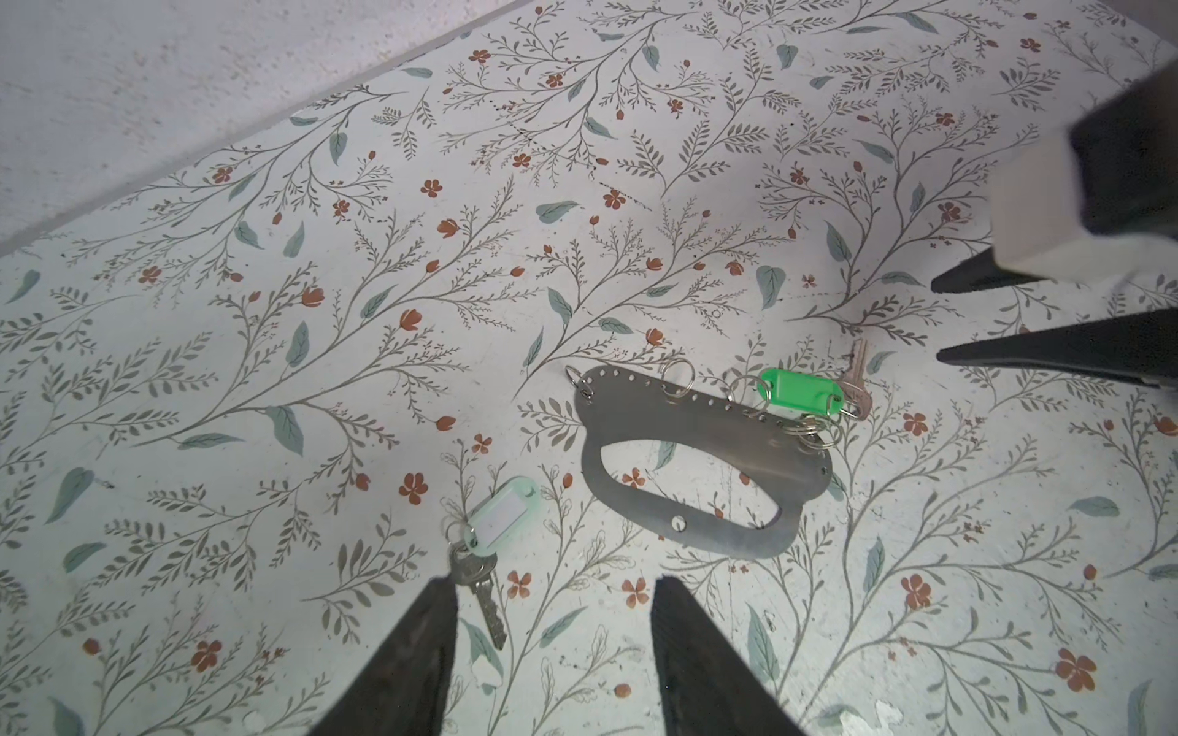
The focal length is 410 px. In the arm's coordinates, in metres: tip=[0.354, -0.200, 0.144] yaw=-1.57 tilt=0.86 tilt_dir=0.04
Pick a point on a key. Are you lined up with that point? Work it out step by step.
Key: at (472, 568)
Going straight down, the gripper lands at: (561, 569)
Offset right in the image ~ -0.049 m
Offset up in the image ~ 0.001 m
Image right, in the arm's axes = (cos(yaw), sin(yaw)) = (cos(-1.57), sin(-1.57)) = (0.001, -1.000)
Image up, in the arm's axes = (-sin(yaw), cos(yaw)) = (1.000, 0.001)
Move = offset right * image right + offset up * image up = -0.049 * (0.001, -1.000) + 0.001 * (1.000, 0.001) = (0.001, 0.049) m
Goal = tip + move = (0.354, -0.200) + (0.001, 0.049) = (0.355, -0.151) m
Distance to move = sqrt(0.001**2 + 0.049**2) = 0.049 m
Lined up (within 0.02 m)? 0.049 >= 0.02, so no
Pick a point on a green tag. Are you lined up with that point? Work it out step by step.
Green tag: at (812, 394)
Going straight down, the gripper lands at: (561, 569)
Offset right in the image ~ 0.154 m
Offset up in the image ~ 0.091 m
Image right, in the arm's axes = (cos(yaw), sin(yaw)) = (cos(-1.57), sin(-1.57)) = (0.001, -1.000)
Image up, in the arm's axes = (-sin(yaw), cos(yaw)) = (1.000, 0.001)
Move = offset right * image right + offset up * image up = 0.154 * (0.001, -1.000) + 0.091 * (1.000, 0.001) = (0.091, -0.154) m
Goal = tip + move = (0.354, -0.200) + (0.091, -0.154) = (0.445, -0.354) m
Distance to move = sqrt(0.091**2 + (-0.154)**2) = 0.179 m
Lined up (within 0.02 m)? 0.179 >= 0.02, so no
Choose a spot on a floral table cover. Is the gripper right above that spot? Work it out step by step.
Floral table cover: at (292, 341)
Going straight down, the gripper lands at: (561, 569)
Offset right in the image ~ -0.180 m
Offset up in the image ~ 0.132 m
Image right, in the arm's axes = (cos(yaw), sin(yaw)) = (cos(-1.57), sin(-1.57)) = (0.001, -1.000)
Image up, in the arm's axes = (-sin(yaw), cos(yaw)) = (1.000, 0.001)
Move = offset right * image right + offset up * image up = -0.180 * (0.001, -1.000) + 0.132 * (1.000, 0.001) = (0.132, 0.180) m
Goal = tip + move = (0.354, -0.200) + (0.132, 0.180) = (0.486, -0.020) m
Distance to move = sqrt(0.132**2 + 0.180**2) = 0.223 m
Lined up (within 0.02 m)? 0.223 >= 0.02, so no
